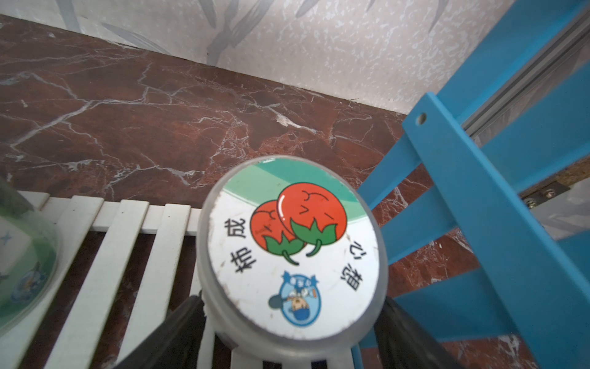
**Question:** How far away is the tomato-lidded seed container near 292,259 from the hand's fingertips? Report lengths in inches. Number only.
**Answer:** 1.1

